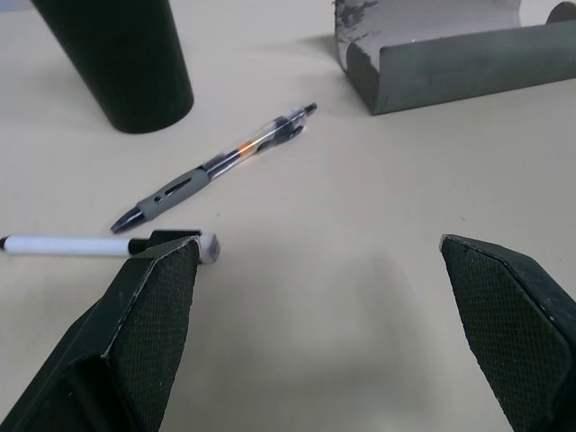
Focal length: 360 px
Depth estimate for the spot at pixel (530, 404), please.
6.4 centimetres

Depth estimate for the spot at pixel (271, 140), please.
22.7 centimetres

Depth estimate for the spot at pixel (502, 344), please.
7.3 centimetres

